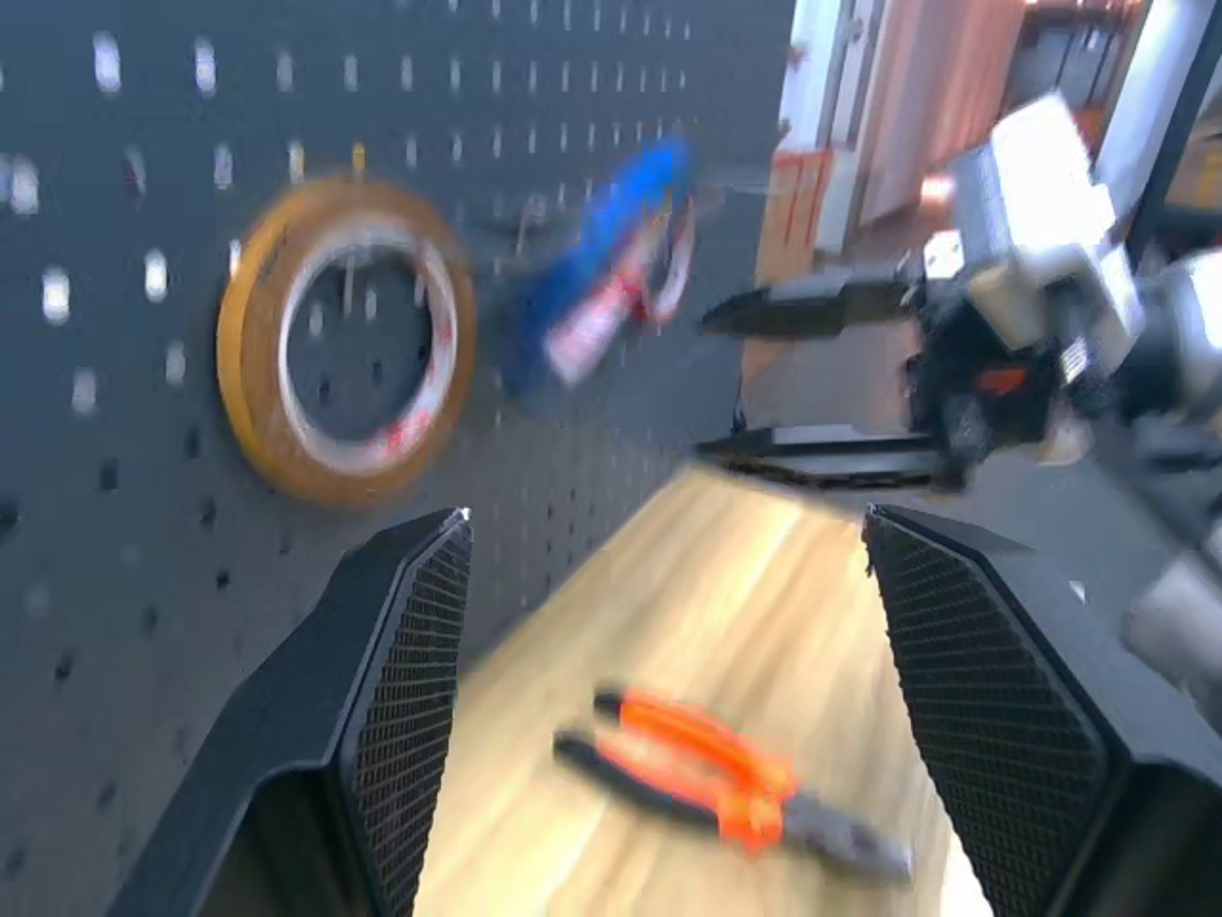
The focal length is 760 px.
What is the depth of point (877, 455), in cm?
23.6
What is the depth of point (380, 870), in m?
0.064
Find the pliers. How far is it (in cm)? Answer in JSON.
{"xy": [753, 801], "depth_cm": 31.3}
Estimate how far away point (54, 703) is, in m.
0.187
